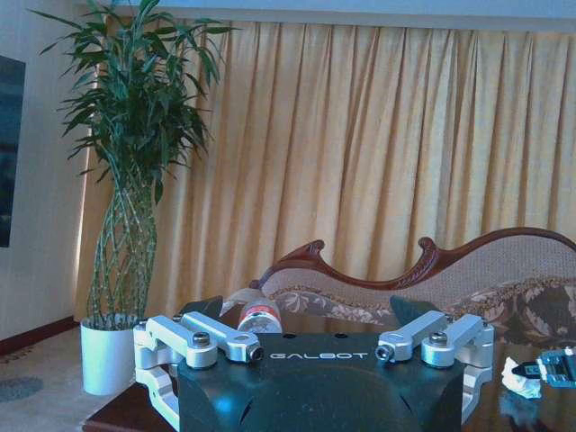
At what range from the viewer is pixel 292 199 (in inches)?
96.61

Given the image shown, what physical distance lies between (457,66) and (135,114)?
2027 mm

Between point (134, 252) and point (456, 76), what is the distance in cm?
227.8

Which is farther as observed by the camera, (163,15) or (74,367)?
(74,367)

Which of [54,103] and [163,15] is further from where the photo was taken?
[54,103]

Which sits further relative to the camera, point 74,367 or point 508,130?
point 508,130

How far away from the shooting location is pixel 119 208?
185.5cm

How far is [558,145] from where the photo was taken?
88.60 inches

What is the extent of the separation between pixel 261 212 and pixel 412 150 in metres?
1.09

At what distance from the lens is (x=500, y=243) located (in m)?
1.77

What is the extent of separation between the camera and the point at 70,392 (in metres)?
1.78

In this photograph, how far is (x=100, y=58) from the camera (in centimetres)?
176.5

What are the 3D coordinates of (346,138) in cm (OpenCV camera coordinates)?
(38.3, -55.5, 238.6)

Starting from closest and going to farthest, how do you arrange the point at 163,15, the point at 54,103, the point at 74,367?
the point at 163,15 < the point at 74,367 < the point at 54,103

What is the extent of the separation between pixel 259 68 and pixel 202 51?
0.53m

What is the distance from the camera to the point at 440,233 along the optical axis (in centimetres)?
229.3

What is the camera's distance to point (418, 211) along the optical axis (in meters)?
2.32

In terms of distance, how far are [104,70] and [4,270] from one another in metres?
1.33

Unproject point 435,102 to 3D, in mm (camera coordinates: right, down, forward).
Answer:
(952, -777, 2313)

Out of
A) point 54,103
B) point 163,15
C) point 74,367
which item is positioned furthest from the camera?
point 54,103

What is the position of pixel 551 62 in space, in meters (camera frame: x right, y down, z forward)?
(1.677, -1.015, 2.260)

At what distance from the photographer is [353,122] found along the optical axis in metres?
2.41

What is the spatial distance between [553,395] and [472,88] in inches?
91.20
